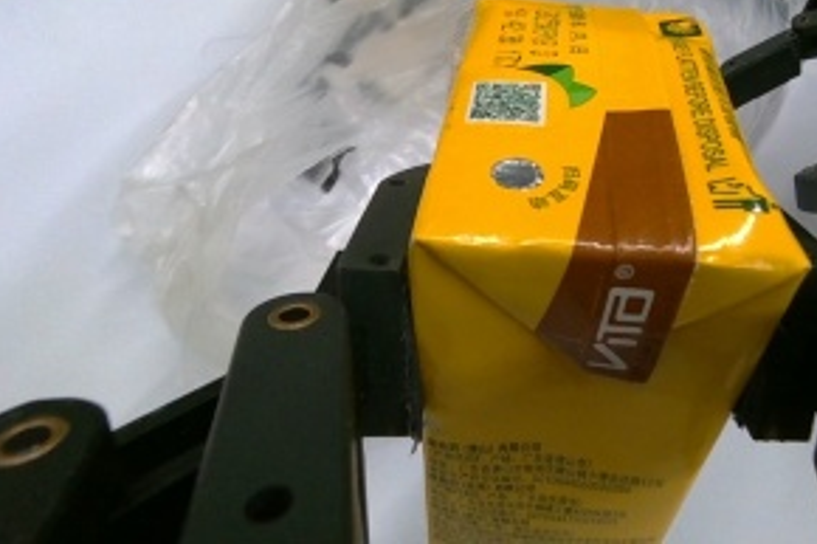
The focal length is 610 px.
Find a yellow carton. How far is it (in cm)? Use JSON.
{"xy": [598, 291], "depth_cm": 7.1}
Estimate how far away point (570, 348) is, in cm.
7.7
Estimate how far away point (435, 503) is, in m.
0.102
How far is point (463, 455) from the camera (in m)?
0.093
